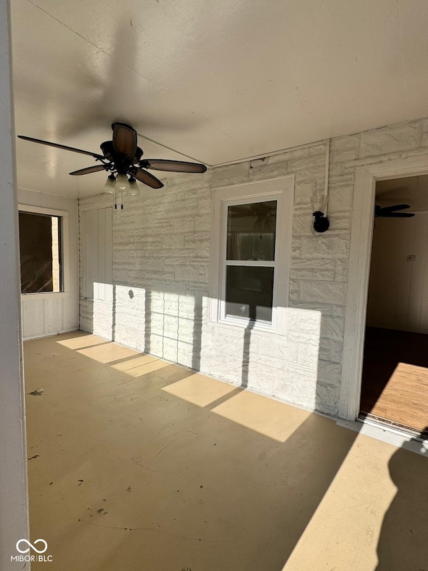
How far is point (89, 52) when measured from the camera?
1.53 meters

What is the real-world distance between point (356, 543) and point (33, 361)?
4.08 metres

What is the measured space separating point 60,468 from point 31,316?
3753 millimetres

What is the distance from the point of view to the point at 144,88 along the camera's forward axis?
5.93ft

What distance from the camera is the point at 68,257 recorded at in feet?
17.6

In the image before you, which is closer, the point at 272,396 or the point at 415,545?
the point at 415,545

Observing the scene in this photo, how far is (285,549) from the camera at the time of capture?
1394 millimetres

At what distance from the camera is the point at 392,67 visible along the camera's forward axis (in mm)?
1584

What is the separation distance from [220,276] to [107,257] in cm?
241

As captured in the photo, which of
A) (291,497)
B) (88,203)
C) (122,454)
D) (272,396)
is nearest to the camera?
(291,497)

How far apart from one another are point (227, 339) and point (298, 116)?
2295mm

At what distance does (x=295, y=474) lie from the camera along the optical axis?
74.8 inches

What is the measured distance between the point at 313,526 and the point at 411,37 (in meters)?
2.54

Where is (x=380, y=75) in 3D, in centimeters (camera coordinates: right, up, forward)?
(97, 122, 165)

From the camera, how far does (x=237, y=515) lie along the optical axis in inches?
62.5

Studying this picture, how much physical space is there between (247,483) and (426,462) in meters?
1.34

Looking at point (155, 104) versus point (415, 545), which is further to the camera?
point (155, 104)

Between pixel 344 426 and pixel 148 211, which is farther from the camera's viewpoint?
pixel 148 211

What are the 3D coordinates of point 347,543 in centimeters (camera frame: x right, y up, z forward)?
(68, -130, 143)

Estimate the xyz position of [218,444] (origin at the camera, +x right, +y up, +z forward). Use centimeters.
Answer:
(3, -124, 221)

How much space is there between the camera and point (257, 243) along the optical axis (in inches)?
123

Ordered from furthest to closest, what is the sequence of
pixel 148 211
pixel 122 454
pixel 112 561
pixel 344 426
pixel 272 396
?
pixel 148 211, pixel 272 396, pixel 344 426, pixel 122 454, pixel 112 561

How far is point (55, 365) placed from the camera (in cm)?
378
